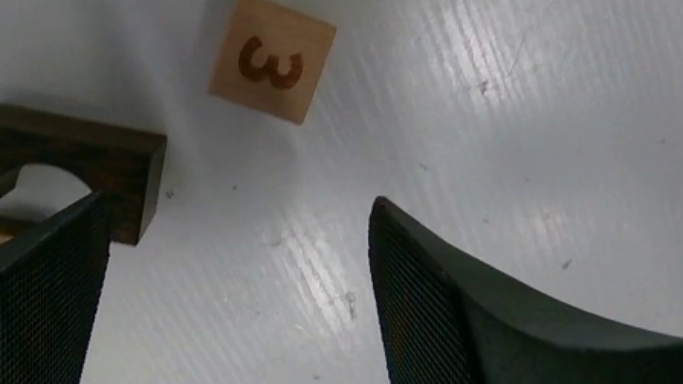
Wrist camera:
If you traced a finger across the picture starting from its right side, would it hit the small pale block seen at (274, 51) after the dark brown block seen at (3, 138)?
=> no
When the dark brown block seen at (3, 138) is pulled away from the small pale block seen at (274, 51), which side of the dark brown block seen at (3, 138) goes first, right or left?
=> left
